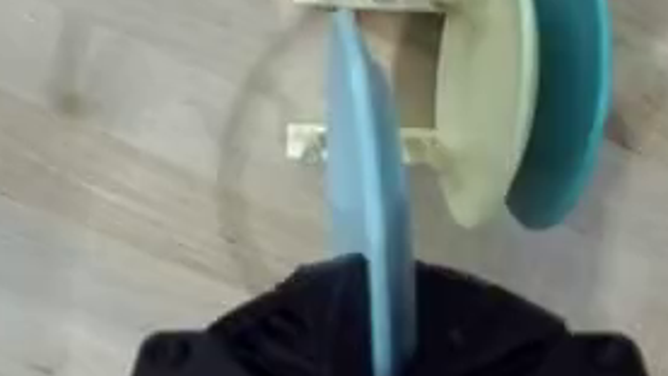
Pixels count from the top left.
### Camera-to-teal plate at [570, 42] range, in cm? No need to be exact.
31 centimetres

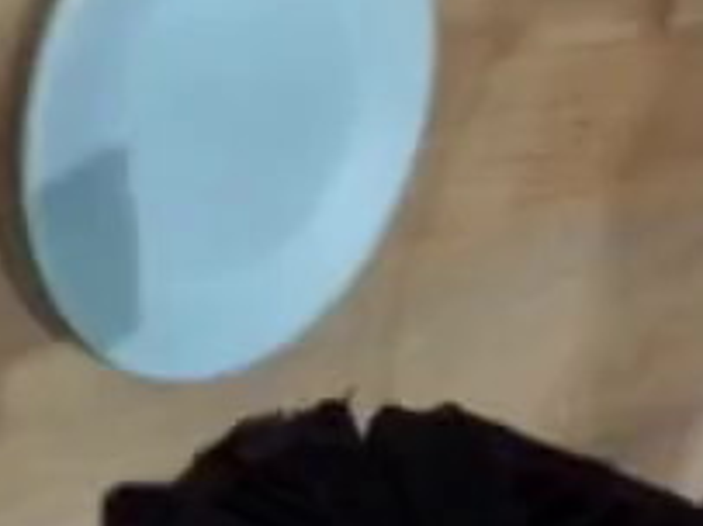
### Camera-to-blue plate at [230, 98] range, in cm? No need to be exact.
27 centimetres

